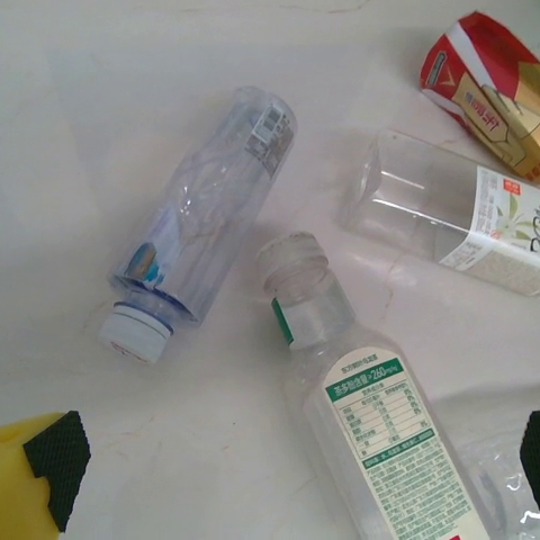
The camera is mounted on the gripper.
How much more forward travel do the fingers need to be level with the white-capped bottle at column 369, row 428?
Approx. 7.6 centimeters.

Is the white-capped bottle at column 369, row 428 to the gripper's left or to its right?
Right.

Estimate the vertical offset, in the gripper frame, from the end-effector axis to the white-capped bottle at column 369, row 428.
7.6 centimeters down.

